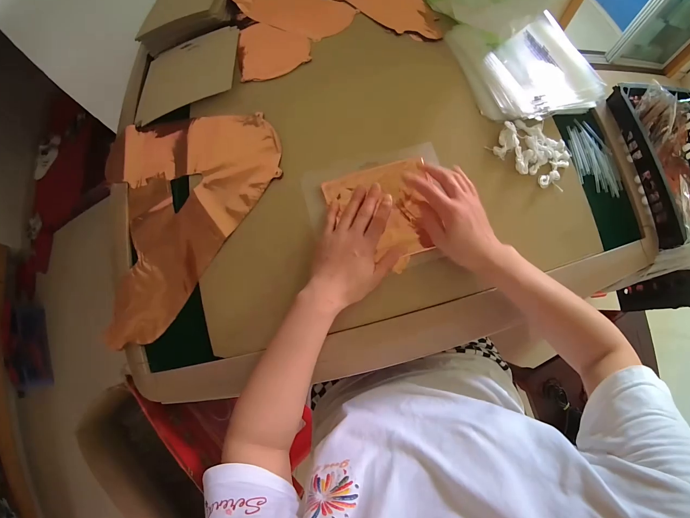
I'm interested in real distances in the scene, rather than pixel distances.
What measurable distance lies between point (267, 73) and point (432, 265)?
16.45 inches

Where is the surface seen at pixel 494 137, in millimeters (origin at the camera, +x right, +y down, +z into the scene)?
(214, -183, 435)

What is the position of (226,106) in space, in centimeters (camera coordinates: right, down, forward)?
(-20.7, -24.9, 48.9)

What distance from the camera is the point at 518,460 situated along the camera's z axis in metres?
0.215

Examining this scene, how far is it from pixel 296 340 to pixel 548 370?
0.704m

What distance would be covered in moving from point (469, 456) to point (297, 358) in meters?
0.203

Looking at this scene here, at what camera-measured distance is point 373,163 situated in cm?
44.1

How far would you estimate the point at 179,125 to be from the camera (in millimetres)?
501

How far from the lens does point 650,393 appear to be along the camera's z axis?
0.175 meters

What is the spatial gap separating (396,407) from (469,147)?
14.38 inches

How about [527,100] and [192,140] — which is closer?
[527,100]

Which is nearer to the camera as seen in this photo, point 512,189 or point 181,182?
point 512,189

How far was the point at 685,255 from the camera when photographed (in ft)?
1.078

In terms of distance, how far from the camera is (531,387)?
701mm

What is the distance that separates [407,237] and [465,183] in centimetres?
10.6

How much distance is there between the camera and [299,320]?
1.211ft

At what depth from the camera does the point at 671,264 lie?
0.373 meters

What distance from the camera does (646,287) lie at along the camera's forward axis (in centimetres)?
47.8

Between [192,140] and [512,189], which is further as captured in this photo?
[192,140]

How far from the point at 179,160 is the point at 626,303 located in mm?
938

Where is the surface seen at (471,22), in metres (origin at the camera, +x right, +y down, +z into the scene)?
(0.198, -0.418, 0.443)
